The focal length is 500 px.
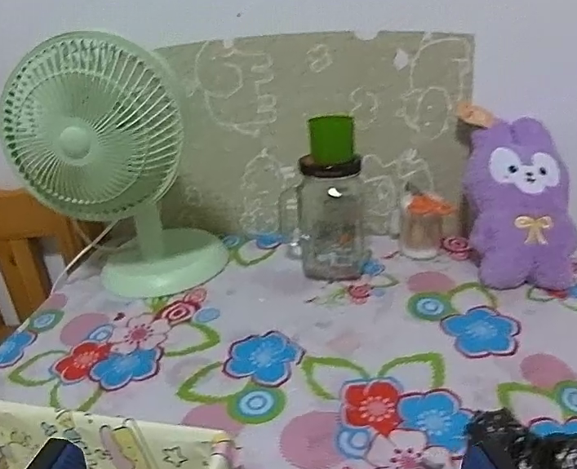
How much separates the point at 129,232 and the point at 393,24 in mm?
499

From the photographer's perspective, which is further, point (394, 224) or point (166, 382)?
point (394, 224)

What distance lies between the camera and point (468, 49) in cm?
59.6

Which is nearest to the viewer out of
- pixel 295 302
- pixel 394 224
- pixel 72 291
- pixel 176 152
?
pixel 176 152

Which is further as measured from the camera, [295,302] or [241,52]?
[241,52]

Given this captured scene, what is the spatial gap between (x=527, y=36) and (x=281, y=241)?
446 mm

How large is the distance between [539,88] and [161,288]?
1.826 ft

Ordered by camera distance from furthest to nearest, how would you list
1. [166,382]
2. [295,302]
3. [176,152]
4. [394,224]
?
1. [394,224]
2. [295,302]
3. [176,152]
4. [166,382]

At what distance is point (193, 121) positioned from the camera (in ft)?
2.285

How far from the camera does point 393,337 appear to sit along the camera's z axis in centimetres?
48.1

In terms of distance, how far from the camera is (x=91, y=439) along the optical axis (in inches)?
10.48

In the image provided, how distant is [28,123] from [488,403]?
1.713 feet

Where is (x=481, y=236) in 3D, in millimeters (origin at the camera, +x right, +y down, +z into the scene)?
(229, -2, 569)

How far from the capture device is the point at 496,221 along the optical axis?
550 mm

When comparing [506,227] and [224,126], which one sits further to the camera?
[224,126]

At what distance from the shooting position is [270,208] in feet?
2.402

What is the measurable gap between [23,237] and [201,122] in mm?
377

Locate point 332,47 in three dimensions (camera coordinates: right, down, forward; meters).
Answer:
(0.058, -0.246, 0.628)

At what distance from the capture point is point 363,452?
34.8 centimetres

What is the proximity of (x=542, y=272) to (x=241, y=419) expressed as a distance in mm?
380

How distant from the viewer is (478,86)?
2.011 feet

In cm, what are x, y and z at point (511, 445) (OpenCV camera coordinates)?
(15.9, 14.3, 30.7)

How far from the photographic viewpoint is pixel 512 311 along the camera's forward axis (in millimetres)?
504
